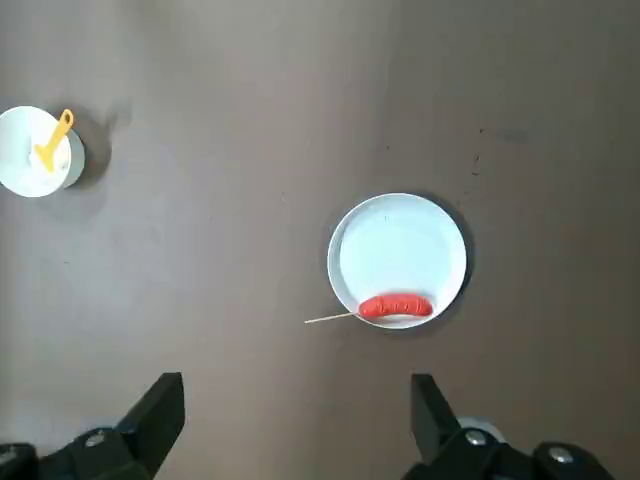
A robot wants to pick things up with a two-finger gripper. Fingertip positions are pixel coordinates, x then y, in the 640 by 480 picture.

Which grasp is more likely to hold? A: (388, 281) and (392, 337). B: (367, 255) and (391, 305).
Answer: A

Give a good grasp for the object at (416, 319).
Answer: [[385, 283], [407, 334]]

